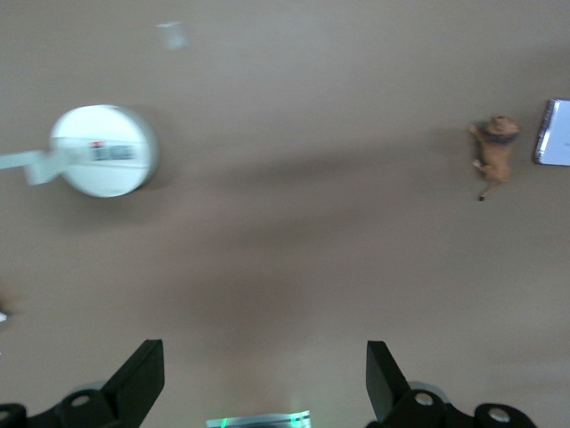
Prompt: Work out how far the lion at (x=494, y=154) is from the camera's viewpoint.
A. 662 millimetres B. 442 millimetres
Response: B

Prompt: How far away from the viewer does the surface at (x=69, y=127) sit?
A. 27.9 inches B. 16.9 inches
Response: B

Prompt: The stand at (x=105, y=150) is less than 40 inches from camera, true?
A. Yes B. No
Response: A

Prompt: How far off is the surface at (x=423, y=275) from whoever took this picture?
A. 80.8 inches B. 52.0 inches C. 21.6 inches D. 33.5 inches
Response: C

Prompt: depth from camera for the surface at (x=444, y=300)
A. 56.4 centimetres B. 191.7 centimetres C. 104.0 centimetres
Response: A

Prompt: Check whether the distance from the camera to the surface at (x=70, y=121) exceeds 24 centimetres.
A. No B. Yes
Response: B

